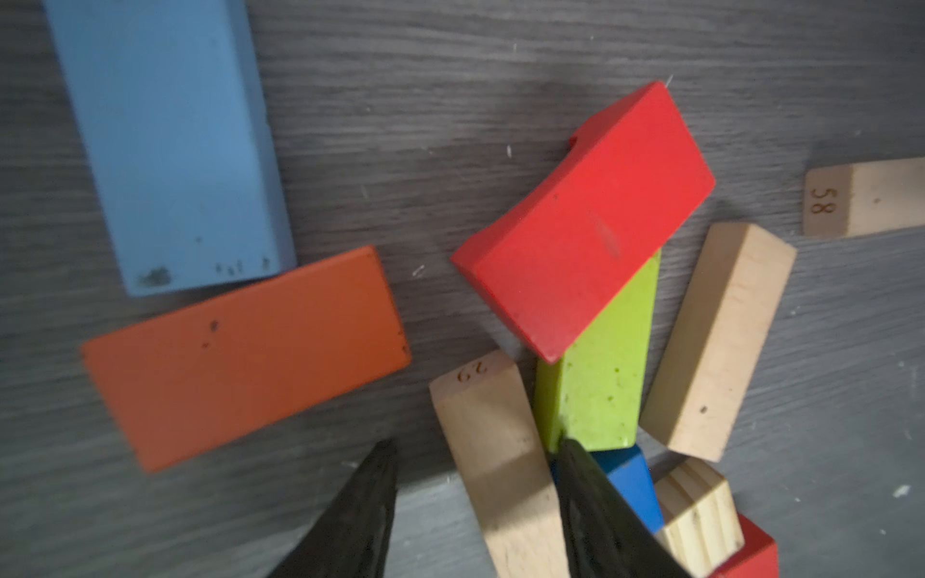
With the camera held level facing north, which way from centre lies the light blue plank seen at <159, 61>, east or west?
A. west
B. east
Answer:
A
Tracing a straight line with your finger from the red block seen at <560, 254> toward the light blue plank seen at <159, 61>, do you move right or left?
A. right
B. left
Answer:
B
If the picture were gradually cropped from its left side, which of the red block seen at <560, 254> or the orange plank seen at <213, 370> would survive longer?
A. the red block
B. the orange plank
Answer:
A
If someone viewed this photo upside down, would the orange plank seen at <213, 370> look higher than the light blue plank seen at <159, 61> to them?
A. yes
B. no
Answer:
A
